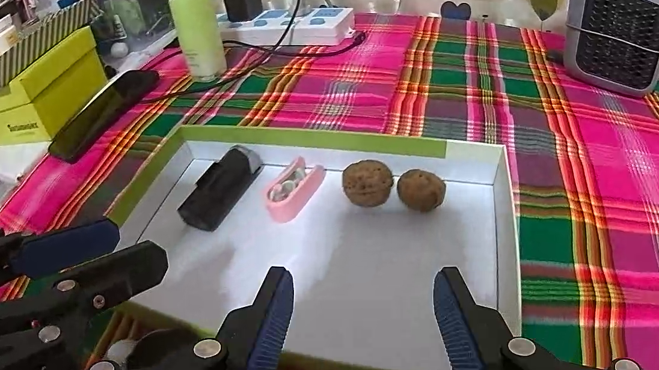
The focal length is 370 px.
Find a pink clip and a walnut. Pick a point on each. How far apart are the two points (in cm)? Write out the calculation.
Pink clip: pixel (297, 183), depth ≈ 24.5 cm
Walnut: pixel (367, 180), depth ≈ 22.1 cm
Offset across the image ≈ 4.6 cm
Depth offset = 24.5 - 22.1 = 2.4 cm
Straight-line distance = √(offset across the image² + depth offset²) = √(4.6² + 2.4²) = 5.2 cm
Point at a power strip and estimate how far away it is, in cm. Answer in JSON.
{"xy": [324, 26], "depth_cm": 41.4}
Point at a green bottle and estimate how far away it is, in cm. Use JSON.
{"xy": [193, 15], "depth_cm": 33.5}
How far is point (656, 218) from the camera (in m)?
0.206
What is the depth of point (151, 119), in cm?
34.2
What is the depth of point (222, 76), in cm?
39.6
